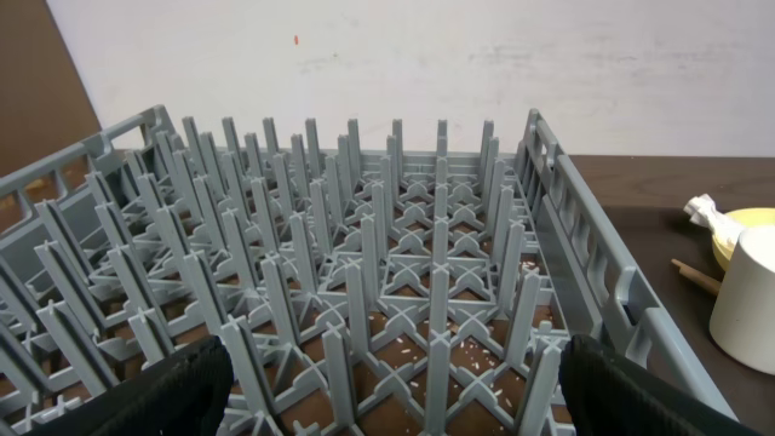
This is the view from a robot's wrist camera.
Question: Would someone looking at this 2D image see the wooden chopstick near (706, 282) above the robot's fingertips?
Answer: Yes

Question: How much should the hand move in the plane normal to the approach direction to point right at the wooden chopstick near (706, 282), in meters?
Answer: 0.274 m to the right / 0.126 m down

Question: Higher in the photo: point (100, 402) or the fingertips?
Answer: The fingertips

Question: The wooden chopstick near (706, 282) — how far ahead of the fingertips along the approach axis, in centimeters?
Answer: Roughly 20.9 cm

